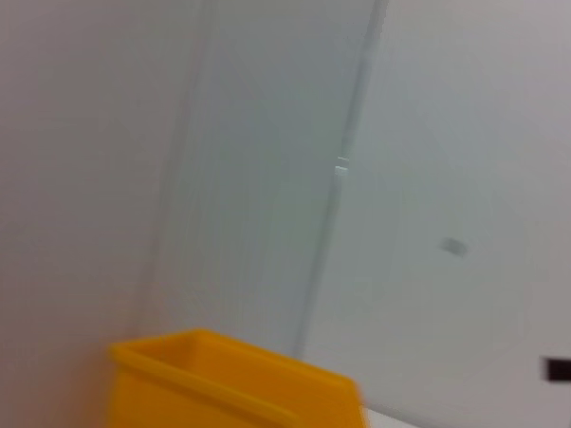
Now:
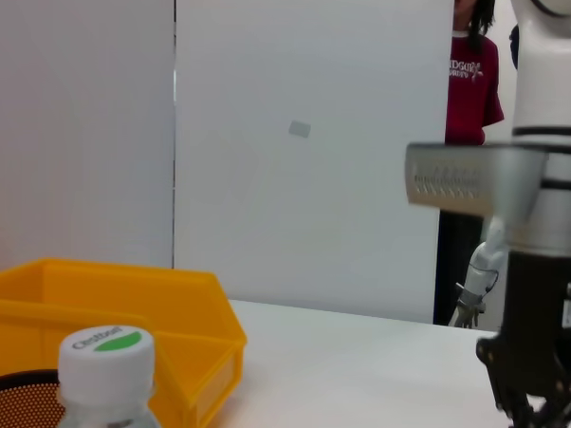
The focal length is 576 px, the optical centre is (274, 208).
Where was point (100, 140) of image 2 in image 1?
[269, 227]
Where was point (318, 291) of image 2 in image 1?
[451, 418]
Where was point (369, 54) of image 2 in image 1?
[545, 186]
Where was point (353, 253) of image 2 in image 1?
[497, 387]
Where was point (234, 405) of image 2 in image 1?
out of view
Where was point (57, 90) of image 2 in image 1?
[246, 180]
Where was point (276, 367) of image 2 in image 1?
out of view
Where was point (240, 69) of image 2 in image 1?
[407, 179]
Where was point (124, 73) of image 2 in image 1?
[301, 169]
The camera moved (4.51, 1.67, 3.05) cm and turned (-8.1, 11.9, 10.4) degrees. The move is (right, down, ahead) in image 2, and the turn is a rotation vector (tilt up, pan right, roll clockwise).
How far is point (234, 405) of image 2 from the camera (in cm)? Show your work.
Match in image 1: out of view, so can't triangulate
Depth by eye ≈ 54.4 cm
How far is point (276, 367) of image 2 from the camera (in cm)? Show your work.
Match in image 1: out of view, so can't triangulate
Depth by eye ≈ 63.2 cm
